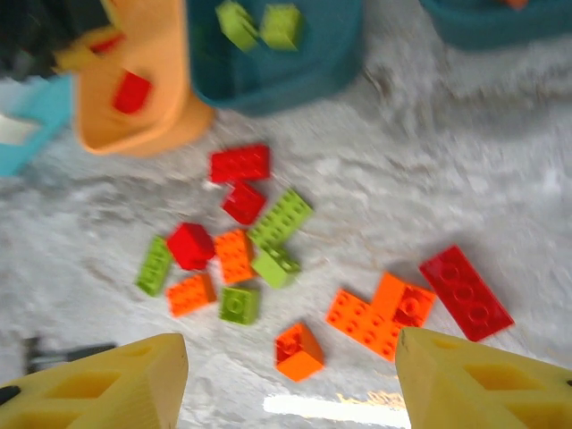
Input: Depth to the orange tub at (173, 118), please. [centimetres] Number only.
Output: 32.7
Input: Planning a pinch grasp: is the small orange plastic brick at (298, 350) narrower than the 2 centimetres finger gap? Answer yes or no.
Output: No
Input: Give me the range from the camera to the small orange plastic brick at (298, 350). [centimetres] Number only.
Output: 29.1
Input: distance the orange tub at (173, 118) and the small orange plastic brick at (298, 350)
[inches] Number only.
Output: 9.4
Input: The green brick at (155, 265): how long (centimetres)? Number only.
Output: 6.3
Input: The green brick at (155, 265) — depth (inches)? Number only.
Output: 15.4
